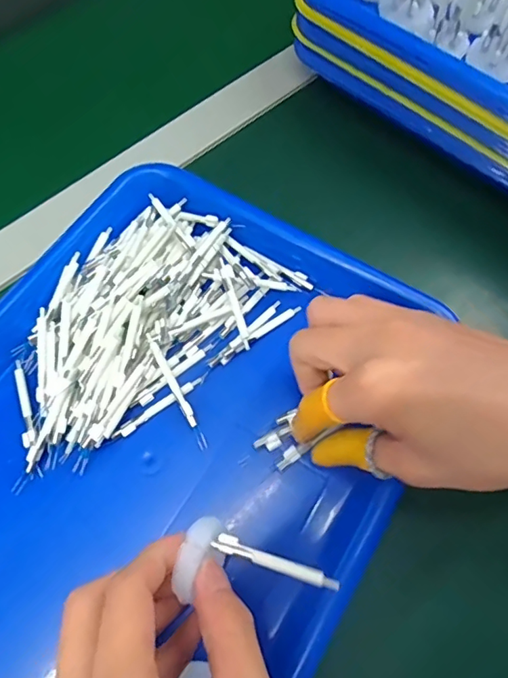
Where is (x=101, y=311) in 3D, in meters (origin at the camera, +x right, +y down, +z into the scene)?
(-0.088, -0.016, 0.299)

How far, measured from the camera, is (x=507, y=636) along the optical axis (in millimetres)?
290

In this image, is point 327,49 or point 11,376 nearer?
point 11,376

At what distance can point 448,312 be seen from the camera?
0.311 meters

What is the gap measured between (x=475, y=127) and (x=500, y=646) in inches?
12.24

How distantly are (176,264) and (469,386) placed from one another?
0.189 m

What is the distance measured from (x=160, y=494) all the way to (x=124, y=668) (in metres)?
0.118

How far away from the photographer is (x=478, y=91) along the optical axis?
31.9 cm

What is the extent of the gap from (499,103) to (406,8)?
0.347ft

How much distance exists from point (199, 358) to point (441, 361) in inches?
5.80

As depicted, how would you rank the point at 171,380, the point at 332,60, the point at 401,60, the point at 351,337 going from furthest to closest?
1. the point at 332,60
2. the point at 401,60
3. the point at 171,380
4. the point at 351,337

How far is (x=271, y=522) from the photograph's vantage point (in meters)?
0.280

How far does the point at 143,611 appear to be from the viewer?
0.619 ft

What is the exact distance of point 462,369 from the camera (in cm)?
21.6

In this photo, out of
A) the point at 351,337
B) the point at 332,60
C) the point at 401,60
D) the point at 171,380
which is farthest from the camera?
the point at 332,60

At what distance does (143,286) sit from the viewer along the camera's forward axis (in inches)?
12.12

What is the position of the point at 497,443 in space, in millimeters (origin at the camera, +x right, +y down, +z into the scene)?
(100, 43, 213)

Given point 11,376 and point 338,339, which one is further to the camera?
point 11,376

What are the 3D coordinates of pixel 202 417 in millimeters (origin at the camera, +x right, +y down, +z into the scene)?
(-30, 45, 300)

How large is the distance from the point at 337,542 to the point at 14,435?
0.617 ft

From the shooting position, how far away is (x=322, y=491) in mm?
285

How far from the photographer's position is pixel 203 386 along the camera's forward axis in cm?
30.9

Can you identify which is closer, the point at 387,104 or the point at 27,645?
the point at 27,645
